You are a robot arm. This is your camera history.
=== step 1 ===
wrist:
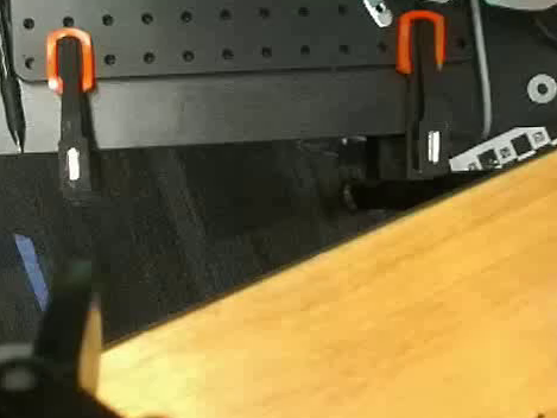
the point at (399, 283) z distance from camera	1.7 feet
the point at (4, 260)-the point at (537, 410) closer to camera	the point at (537, 410)
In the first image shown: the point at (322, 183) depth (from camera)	4.8 feet
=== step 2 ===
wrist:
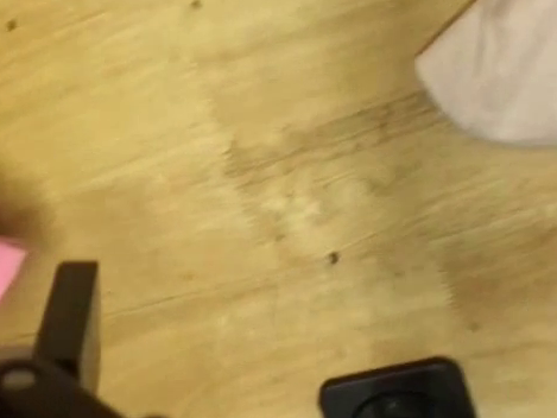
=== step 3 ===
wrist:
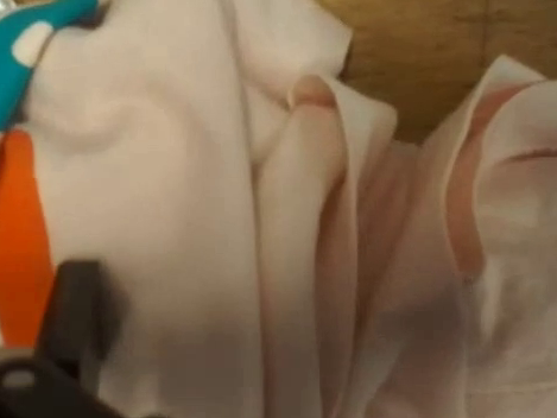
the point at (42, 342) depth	0.4 feet
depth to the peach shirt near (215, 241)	0.5 feet
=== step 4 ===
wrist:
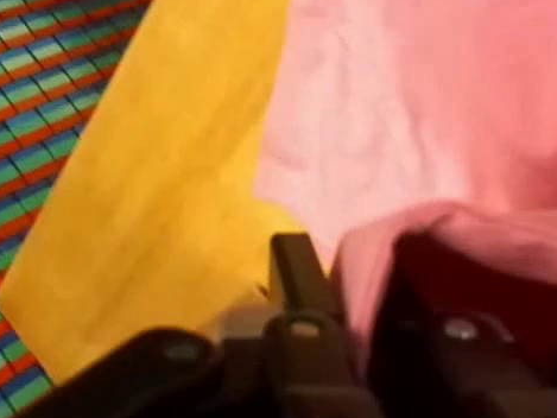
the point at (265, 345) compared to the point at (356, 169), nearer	the point at (265, 345)
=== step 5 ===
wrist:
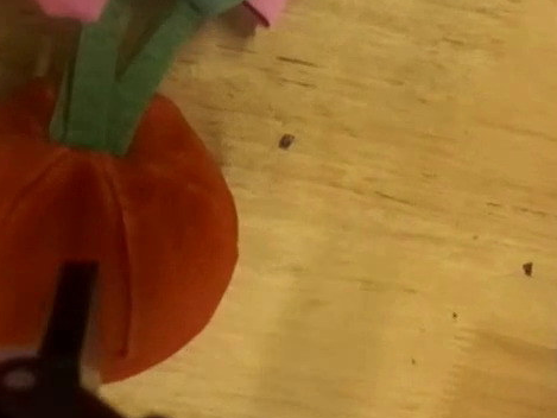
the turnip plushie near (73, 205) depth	0.6 feet
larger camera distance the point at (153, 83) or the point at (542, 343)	the point at (542, 343)
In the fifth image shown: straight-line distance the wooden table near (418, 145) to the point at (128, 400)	0.4 feet
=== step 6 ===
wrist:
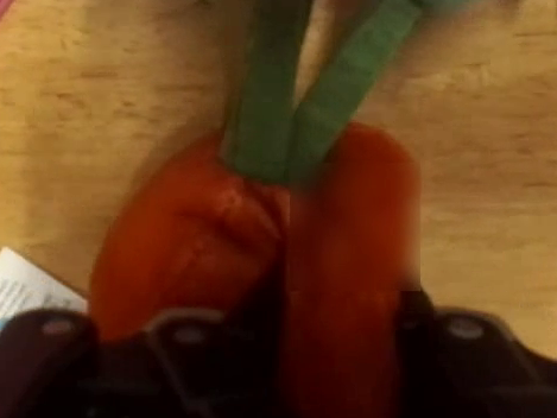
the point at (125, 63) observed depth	0.6 feet
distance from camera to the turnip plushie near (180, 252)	0.5 feet
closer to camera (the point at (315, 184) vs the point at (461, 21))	the point at (315, 184)
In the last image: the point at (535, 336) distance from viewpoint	0.7 feet
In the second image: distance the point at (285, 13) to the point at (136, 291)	0.6 feet
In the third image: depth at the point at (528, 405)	0.6 feet
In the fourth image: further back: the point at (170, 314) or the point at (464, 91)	the point at (170, 314)
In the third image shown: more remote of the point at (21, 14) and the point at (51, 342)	the point at (21, 14)
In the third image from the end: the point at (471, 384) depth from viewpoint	0.4 feet
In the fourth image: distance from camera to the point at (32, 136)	3.0 feet
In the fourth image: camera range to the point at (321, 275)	0.5 feet
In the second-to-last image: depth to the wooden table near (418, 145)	0.9 feet
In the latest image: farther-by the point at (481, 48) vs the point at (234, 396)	0.3 feet
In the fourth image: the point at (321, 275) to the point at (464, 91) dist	0.4 feet
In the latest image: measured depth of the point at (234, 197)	0.5 feet
